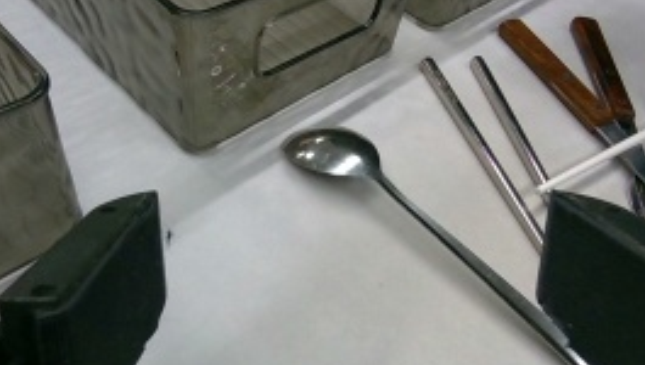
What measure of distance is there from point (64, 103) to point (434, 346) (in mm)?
204

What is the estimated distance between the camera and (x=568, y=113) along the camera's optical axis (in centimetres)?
31.0

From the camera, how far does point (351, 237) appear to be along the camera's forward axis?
22.9 centimetres

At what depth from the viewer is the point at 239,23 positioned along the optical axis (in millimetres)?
204

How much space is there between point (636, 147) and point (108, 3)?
276 mm

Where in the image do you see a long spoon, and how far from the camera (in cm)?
(429,227), 22.7 cm

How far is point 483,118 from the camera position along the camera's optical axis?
295 mm

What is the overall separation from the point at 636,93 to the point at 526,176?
12.2cm

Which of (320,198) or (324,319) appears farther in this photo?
(320,198)

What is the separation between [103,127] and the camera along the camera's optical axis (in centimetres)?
24.8

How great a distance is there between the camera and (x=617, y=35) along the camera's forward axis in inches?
14.72

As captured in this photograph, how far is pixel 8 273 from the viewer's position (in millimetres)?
190

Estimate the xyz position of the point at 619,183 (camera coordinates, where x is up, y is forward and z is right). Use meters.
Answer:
(-0.001, 0.278, 0.155)

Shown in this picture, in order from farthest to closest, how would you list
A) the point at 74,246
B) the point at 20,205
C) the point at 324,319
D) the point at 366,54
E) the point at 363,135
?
1. the point at 366,54
2. the point at 363,135
3. the point at 324,319
4. the point at 20,205
5. the point at 74,246

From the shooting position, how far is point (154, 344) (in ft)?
0.609

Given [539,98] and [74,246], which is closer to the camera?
[74,246]

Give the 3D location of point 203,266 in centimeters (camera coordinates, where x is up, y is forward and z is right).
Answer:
(-3.3, 20.9, -4.8)
